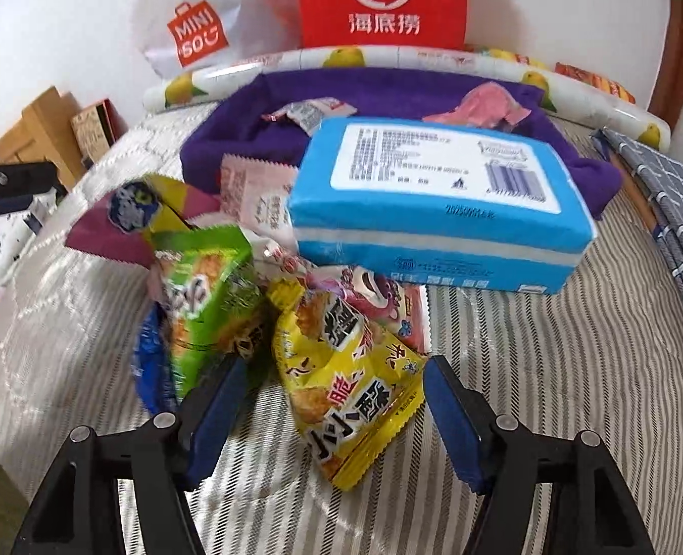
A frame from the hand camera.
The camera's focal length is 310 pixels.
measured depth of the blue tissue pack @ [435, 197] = 5.1 inches
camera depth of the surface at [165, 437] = 2.5 inches
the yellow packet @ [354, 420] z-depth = 4.2 inches
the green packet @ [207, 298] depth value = 4.0 inches
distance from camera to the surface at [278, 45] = 14.0 inches
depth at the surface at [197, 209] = 6.8 inches
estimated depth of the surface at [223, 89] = 14.0 inches
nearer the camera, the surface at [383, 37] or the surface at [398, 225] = the surface at [398, 225]
